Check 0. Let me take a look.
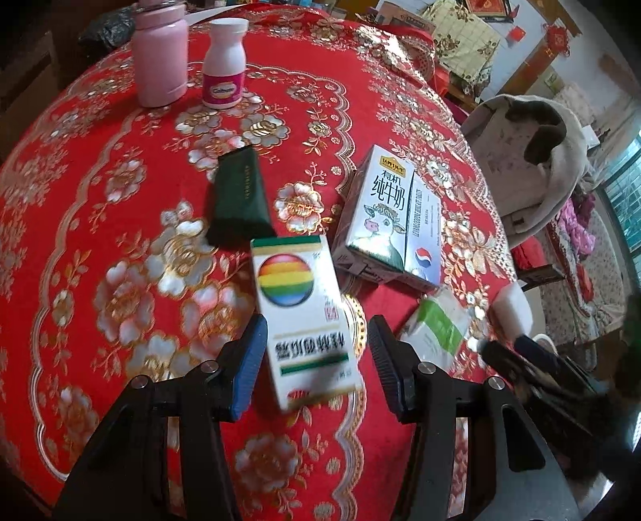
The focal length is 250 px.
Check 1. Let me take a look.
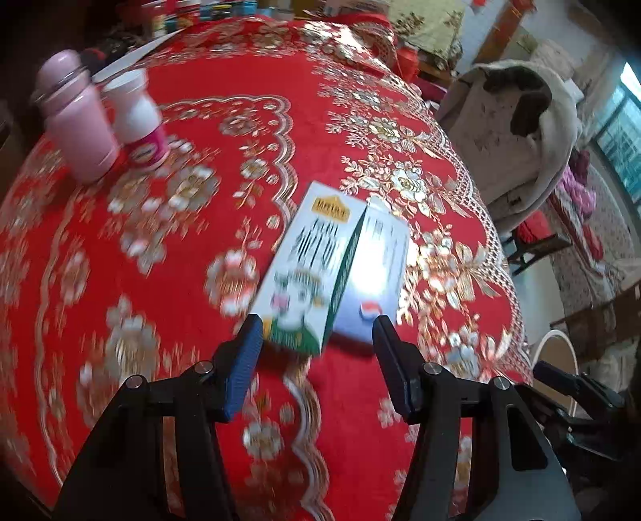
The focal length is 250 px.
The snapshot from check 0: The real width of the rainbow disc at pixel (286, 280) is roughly 33 mm.
